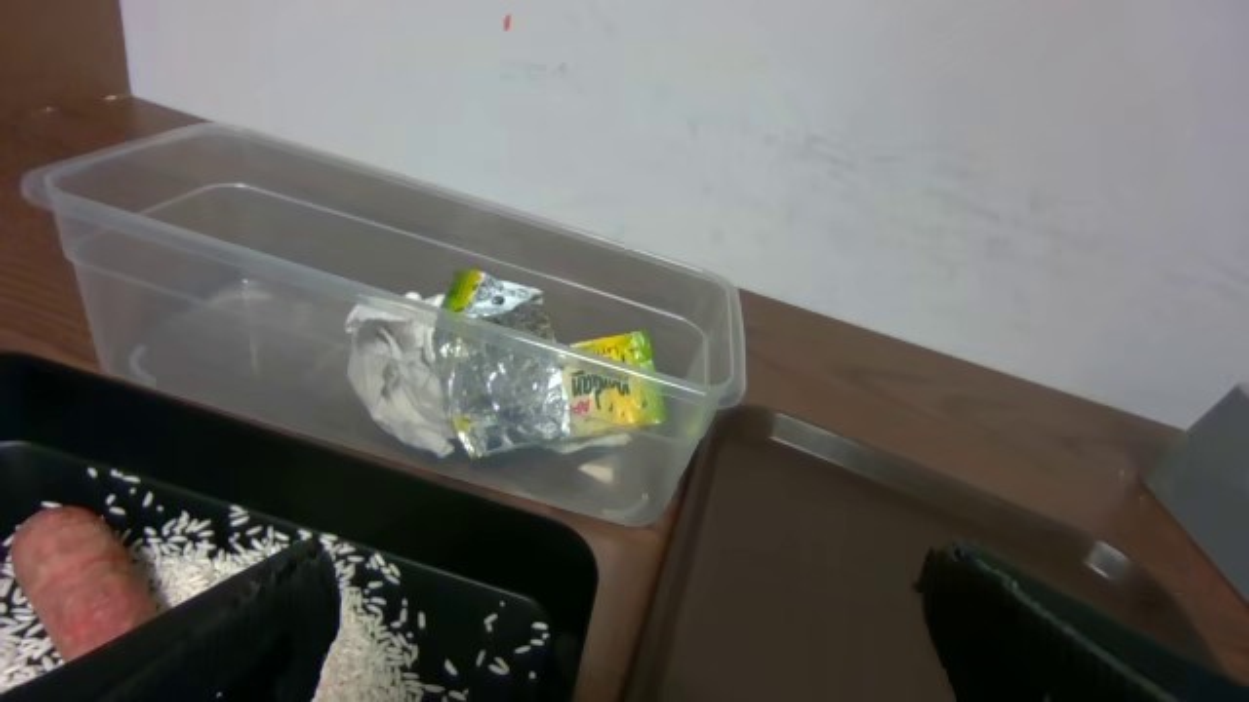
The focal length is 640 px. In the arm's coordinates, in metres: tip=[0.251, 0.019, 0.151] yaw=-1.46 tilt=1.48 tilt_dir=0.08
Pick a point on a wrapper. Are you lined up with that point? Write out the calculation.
Wrapper: at (615, 389)
Where the gripper would land if lowered vertically: below the image
Gap right in the image ≈ 0.017 m
Gap up in the image ≈ 0.163 m
Image right, in the arm's axes = (cos(yaw), sin(yaw)) = (cos(-1.46), sin(-1.46)) = (0.111, -0.994)
Image up, in the arm's axes = (-sin(yaw), cos(yaw)) = (0.994, 0.111)
Move = gap right × image right + gap up × image up = 0.017 × (0.111, -0.994) + 0.163 × (0.994, 0.111) = (0.164, 0.001) m
Goal = tip + move = (0.251, 0.019) + (0.164, 0.001) = (0.415, 0.020) m
Distance to move = √(0.164² + 0.001²) = 0.164 m
Lined up (within 0.02 m)? 0.164 ≥ 0.02, so no
